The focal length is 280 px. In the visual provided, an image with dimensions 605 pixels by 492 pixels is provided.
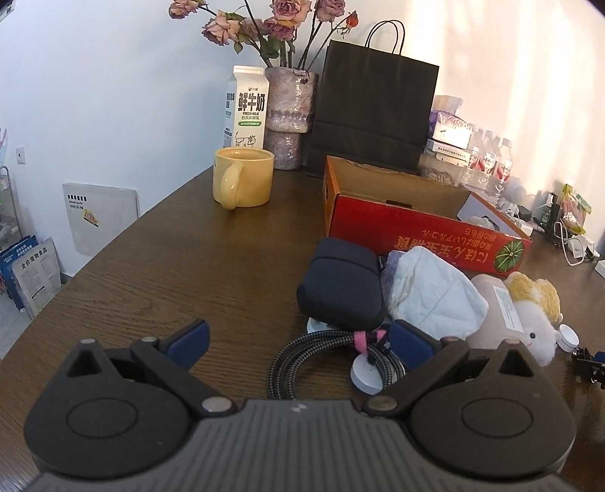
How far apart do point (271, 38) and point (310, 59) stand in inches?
5.45

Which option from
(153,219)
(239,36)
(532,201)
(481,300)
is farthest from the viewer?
(532,201)

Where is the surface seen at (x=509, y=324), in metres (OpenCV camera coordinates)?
(0.160, 0.055, 0.167)

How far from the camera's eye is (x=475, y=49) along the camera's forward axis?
509 millimetres

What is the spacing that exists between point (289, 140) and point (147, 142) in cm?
48.0

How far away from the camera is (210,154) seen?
75.0cm

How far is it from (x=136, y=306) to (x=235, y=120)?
0.442 meters

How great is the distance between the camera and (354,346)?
7.92 inches

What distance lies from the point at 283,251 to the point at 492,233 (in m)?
0.292

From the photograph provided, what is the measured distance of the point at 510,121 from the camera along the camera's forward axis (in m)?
0.592

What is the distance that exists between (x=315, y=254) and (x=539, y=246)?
668mm

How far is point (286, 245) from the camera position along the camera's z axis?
0.352 m

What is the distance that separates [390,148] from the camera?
589 mm

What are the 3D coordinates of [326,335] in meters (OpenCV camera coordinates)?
(0.020, 0.061, 0.203)

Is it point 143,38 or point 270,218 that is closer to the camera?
point 270,218

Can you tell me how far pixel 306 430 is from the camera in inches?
1.99

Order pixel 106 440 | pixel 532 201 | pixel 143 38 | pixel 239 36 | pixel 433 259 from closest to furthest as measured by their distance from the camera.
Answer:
pixel 106 440
pixel 433 259
pixel 239 36
pixel 143 38
pixel 532 201

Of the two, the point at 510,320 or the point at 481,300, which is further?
the point at 481,300

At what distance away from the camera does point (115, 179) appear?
81.1cm

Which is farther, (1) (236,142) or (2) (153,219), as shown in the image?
(1) (236,142)

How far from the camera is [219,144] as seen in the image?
73.2 cm

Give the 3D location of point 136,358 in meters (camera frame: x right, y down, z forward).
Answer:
(-0.053, 0.034, 0.076)

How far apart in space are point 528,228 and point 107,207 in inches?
53.93
